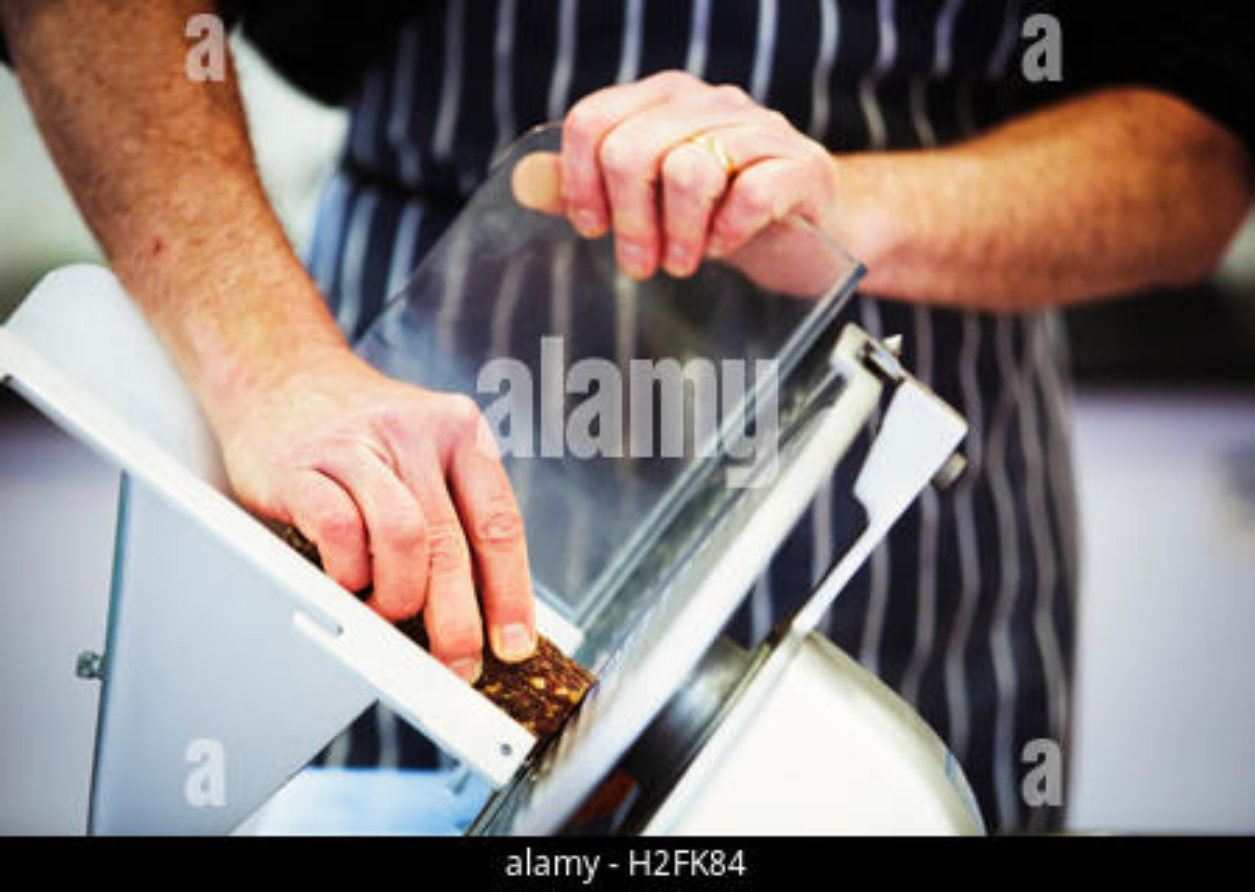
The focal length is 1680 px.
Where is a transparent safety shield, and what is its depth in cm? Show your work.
Location: (614, 380)
Endpoints: (419, 268), (759, 469)
Size in pixels = sqrt((759 - 419)**2 + (469 - 268)**2) = 395 px
Physical size ~ 18.0 cm
Depth = focal length * physical size / size in pixels = 1680 * 18.0 / 395 = 76.6 cm
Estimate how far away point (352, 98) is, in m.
0.872
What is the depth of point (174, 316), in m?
0.684
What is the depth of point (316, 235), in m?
0.894
